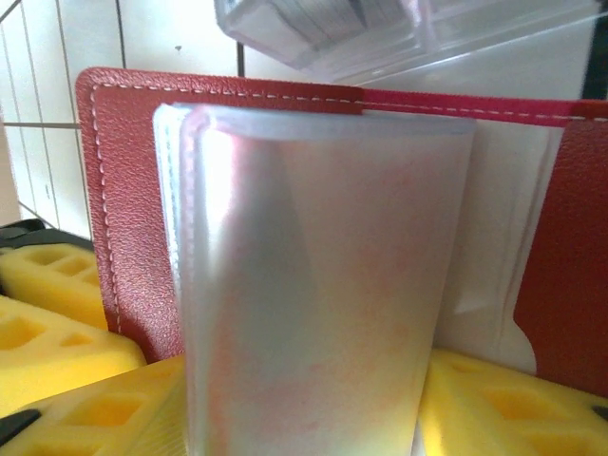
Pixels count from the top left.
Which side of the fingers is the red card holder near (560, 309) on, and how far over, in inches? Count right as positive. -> +1.9
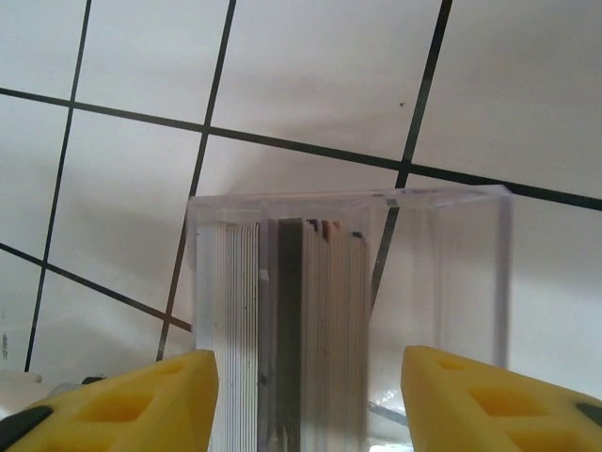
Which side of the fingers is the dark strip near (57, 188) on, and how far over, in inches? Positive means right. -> -6.0
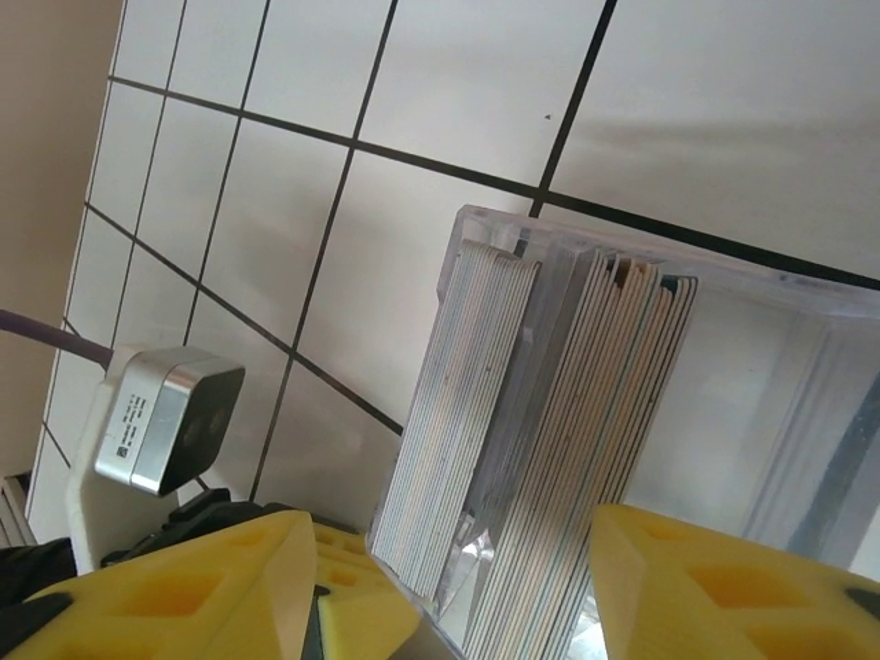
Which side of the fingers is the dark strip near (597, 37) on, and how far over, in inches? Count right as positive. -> +1.8
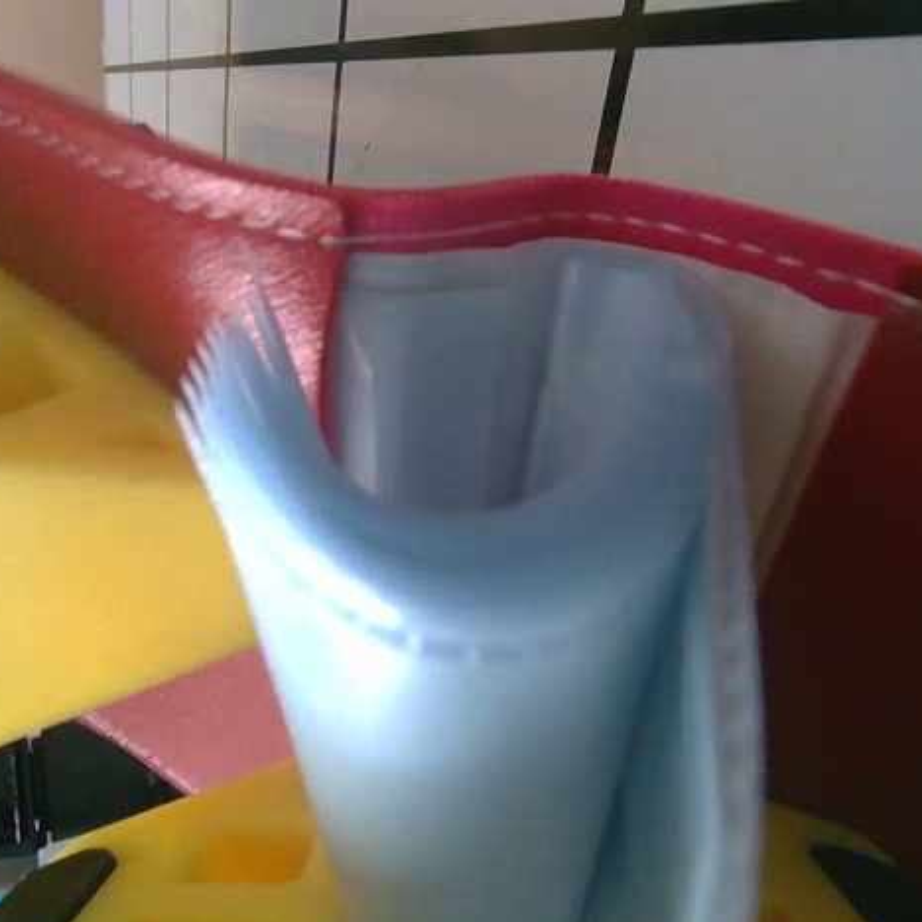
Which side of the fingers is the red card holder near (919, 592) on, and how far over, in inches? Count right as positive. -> +1.6
